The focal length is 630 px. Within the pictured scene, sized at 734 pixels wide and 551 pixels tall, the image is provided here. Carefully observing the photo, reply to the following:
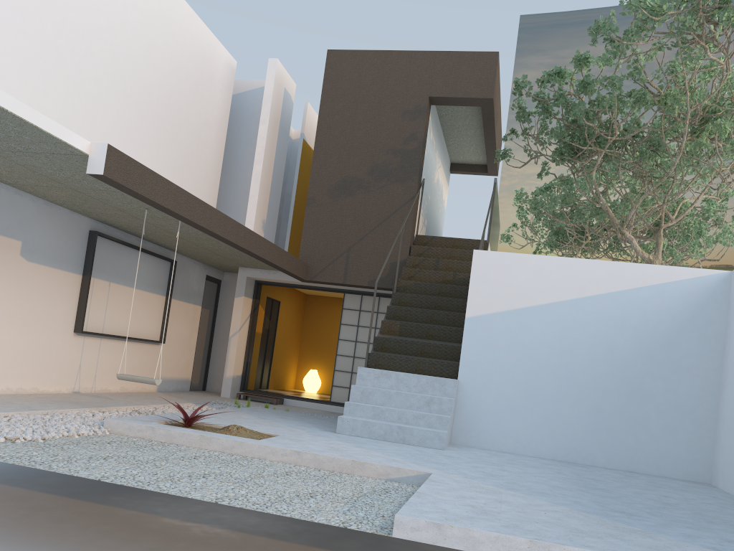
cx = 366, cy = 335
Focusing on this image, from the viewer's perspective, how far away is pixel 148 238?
8.85 metres

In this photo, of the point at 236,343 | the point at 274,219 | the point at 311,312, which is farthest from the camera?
the point at 311,312

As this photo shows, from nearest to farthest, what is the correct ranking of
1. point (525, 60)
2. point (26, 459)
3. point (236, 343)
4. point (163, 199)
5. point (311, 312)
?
point (26, 459)
point (163, 199)
point (236, 343)
point (311, 312)
point (525, 60)

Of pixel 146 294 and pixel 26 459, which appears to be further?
pixel 146 294

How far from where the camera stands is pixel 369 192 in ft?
32.4

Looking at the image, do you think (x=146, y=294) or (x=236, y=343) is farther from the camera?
(x=236, y=343)

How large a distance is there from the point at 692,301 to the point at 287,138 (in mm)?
7638

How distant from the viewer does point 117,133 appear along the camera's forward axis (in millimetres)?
8191

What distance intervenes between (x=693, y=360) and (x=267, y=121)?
7579 millimetres

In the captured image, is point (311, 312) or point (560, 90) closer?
point (560, 90)

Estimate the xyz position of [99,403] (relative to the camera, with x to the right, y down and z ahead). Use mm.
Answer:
(-3018, 770, 7152)

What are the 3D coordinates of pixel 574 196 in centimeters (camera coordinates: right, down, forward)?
(330, -220, 1007)

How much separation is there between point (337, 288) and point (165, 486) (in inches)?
279

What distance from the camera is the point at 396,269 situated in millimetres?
8903

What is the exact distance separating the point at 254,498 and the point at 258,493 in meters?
0.15

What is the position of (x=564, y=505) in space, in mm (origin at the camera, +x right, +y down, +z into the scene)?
(1305, 1123, 4182)

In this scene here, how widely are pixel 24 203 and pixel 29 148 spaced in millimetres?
1984

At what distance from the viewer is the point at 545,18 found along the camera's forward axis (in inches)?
858

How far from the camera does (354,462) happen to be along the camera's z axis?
499 centimetres

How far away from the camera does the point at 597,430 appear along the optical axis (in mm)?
6866

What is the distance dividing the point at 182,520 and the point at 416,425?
258 cm

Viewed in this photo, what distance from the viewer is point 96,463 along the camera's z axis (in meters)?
4.12

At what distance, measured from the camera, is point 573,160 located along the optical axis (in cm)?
913
